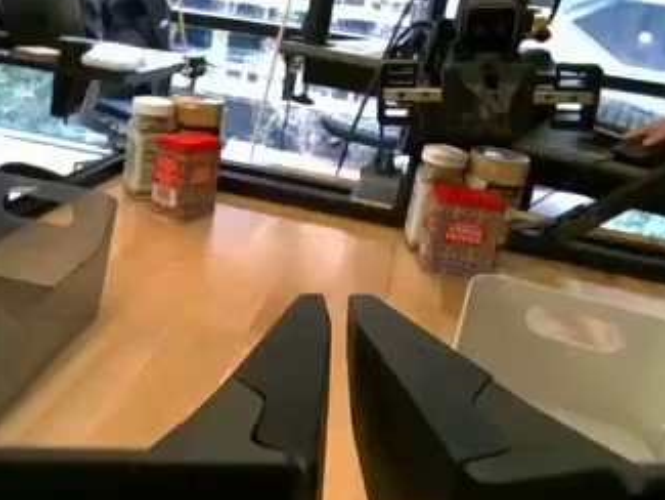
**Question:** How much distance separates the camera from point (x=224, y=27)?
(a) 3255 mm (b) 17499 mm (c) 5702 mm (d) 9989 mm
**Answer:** a

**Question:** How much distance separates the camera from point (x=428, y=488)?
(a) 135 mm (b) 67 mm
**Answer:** b

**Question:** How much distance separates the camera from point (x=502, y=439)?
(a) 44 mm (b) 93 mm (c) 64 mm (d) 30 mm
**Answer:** c

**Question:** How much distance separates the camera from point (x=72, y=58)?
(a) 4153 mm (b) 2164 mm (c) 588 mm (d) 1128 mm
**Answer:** b

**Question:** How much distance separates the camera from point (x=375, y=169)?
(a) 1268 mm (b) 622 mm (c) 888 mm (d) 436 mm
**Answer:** c

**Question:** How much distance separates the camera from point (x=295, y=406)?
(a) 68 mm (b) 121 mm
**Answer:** a

